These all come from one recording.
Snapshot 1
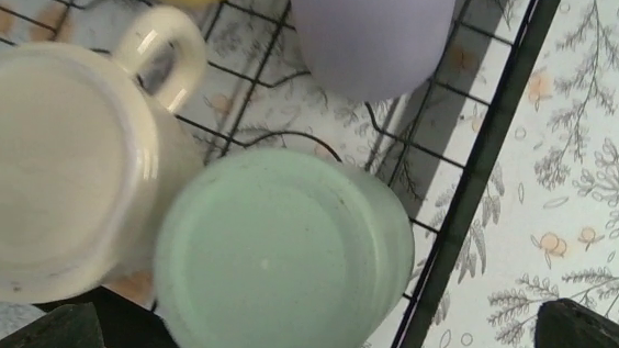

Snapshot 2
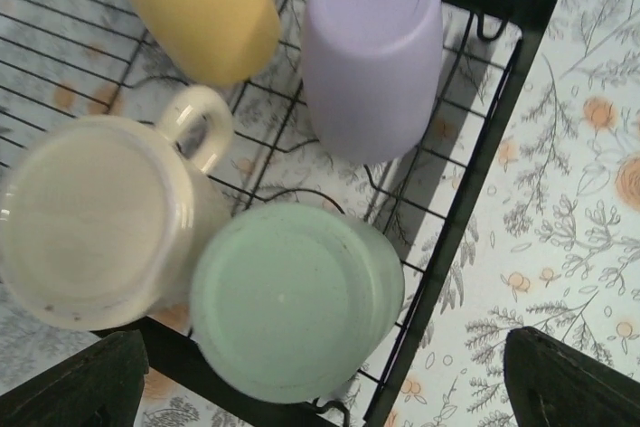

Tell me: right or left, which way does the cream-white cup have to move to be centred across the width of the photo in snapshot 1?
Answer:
Right
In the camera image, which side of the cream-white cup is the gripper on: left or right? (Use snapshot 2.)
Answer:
Right
